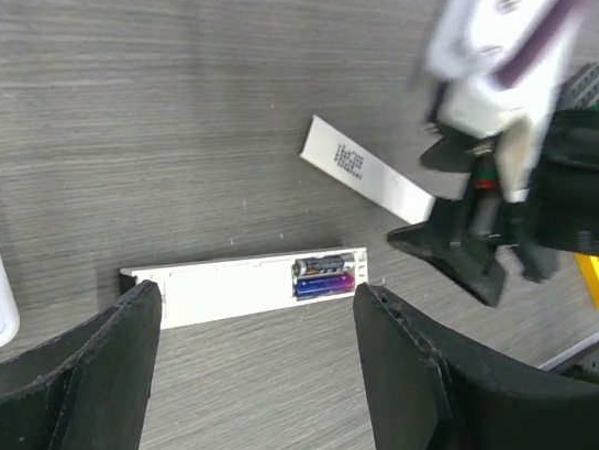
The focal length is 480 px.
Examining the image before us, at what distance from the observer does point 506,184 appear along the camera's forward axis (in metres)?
0.20

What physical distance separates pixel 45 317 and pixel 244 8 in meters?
0.20

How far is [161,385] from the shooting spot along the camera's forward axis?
0.24 meters

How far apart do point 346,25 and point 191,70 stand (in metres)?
0.12

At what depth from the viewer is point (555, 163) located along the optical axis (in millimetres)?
210

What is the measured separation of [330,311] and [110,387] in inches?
9.01

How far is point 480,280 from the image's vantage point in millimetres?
241

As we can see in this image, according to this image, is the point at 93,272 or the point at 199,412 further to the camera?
the point at 199,412

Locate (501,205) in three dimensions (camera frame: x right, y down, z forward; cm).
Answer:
(8.6, -0.8, 20.6)

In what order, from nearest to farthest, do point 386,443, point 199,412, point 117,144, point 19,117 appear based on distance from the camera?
point 386,443
point 19,117
point 117,144
point 199,412

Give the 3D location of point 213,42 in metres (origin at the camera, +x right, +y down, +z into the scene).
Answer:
(-0.048, -0.101, 0.263)

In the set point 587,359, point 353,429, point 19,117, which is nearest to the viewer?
point 19,117

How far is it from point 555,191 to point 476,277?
53 millimetres

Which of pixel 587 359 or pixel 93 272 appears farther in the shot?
pixel 587 359

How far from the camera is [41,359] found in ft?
0.27

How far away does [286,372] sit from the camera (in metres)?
0.29

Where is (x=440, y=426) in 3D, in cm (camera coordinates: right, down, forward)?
(2.4, 3.5, 8.2)

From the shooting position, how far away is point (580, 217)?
205 mm

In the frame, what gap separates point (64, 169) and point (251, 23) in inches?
5.40

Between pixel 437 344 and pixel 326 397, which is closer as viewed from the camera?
pixel 437 344

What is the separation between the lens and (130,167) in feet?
0.77

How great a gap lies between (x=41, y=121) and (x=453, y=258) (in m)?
0.20

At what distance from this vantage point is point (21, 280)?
20.4cm
